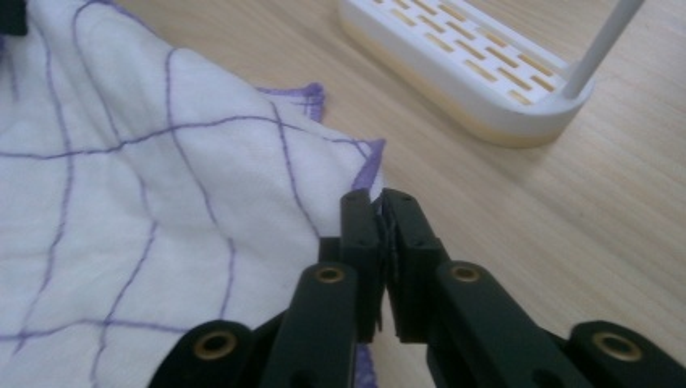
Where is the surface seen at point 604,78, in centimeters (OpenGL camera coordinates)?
(15.3, 6.7, -20.3)

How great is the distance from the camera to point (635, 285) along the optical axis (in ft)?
0.47

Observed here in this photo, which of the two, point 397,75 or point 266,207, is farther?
point 397,75

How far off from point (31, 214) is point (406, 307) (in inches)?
7.32

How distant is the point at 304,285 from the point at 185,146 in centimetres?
10.8

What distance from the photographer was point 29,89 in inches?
7.38

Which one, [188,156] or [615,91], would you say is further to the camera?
[615,91]

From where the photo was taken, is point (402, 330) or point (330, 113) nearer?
point (402, 330)

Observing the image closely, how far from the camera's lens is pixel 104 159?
0.576 ft

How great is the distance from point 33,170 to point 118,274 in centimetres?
8.2

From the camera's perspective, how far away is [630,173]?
17.0 cm

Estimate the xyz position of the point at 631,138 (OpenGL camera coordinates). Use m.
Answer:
(0.150, 0.029, -0.181)

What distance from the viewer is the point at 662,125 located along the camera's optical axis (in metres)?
0.18

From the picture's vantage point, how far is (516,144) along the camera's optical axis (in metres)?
0.18

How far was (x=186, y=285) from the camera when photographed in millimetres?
139

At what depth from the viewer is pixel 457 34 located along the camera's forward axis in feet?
0.69

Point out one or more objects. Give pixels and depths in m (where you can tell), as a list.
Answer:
- rack [476,73]
- cloth [122,201]: 0.167 m
